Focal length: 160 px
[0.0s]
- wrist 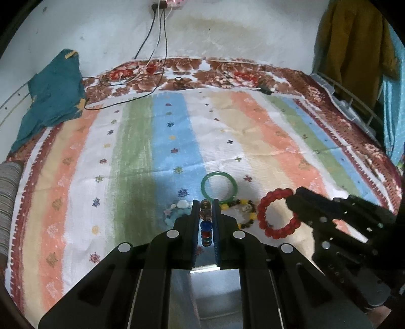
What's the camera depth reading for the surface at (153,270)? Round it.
Close to 0.05 m.
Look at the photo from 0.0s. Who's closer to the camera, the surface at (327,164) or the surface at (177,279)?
The surface at (177,279) is closer.
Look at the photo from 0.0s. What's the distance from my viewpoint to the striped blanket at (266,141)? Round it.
It's 0.42 m away.
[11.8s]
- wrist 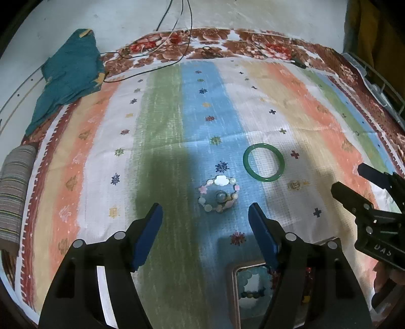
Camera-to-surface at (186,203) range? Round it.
0.22 m, roughly.
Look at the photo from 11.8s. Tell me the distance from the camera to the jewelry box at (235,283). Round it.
Maybe 0.11 m.
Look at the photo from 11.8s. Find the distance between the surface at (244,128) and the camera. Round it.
Roughly 0.29 m.
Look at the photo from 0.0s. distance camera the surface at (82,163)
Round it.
Close to 0.31 m.
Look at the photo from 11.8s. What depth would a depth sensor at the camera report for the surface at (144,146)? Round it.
That's 0.28 m.
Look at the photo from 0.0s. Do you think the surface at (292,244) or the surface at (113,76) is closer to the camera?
The surface at (292,244) sits closer.
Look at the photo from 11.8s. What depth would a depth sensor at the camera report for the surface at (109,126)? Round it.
About 0.32 m.
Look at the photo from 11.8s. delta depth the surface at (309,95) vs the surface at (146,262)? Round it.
Depth difference is 0.20 m.
